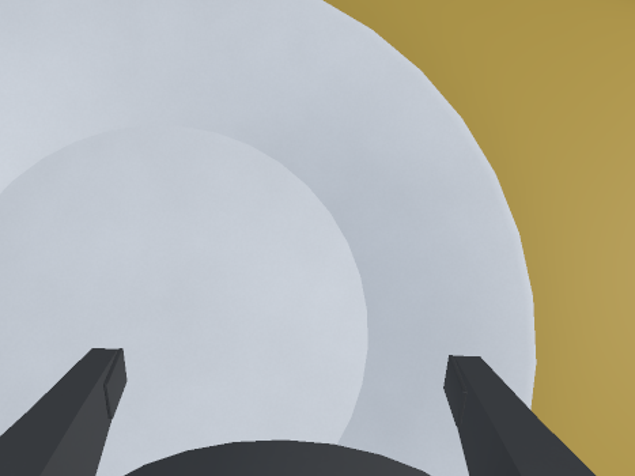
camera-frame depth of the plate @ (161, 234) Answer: 196 mm.
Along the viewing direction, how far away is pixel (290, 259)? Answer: 201 mm.
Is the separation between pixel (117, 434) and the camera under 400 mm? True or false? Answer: True.
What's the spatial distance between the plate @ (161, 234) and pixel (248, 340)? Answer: 44 mm.
